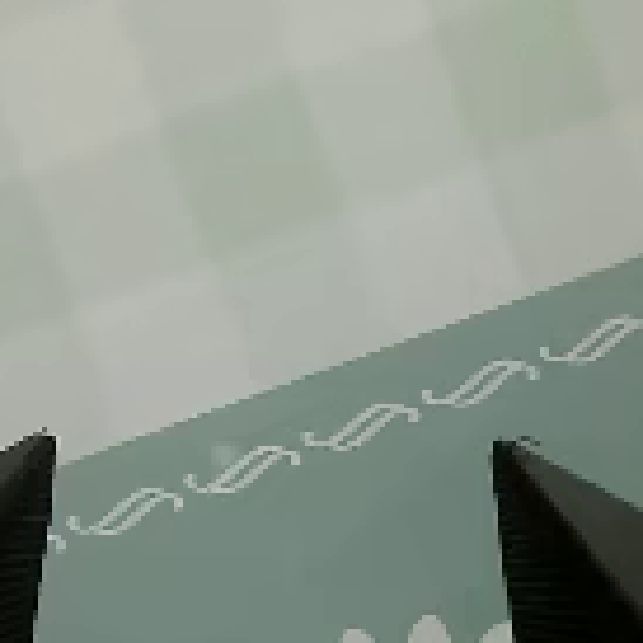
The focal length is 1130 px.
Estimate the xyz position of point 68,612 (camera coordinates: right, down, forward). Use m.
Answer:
(-0.070, 0.080, 0.309)

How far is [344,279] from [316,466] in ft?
0.171

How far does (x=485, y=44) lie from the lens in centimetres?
30.3

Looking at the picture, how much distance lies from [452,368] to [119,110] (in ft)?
0.373

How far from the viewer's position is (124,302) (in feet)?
0.994

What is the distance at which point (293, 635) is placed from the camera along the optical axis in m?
0.313

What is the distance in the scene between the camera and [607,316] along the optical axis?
31.1 centimetres

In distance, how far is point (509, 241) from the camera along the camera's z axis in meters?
0.308

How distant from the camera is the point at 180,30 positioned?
297 millimetres

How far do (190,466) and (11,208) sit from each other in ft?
0.278

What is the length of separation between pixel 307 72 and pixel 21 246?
0.294 feet

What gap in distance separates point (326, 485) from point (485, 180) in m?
0.094

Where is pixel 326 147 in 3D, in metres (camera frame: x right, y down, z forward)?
(0.001, -0.047, 0.303)

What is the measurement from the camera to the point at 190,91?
29.9 centimetres

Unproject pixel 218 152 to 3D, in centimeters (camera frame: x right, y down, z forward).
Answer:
(-2.8, -4.5, 30.1)

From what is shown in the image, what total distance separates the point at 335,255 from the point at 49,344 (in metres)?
0.081

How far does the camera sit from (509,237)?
0.308 meters

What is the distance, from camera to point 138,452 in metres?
0.306
